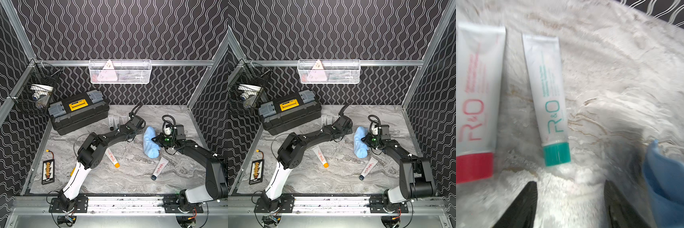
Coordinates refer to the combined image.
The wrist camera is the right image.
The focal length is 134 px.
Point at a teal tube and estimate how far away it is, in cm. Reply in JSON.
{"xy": [546, 93], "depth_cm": 15.2}
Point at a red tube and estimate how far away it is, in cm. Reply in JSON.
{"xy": [476, 99], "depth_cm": 12.3}
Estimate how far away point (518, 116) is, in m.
0.155
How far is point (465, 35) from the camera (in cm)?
15.4
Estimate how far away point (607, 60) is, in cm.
22.9
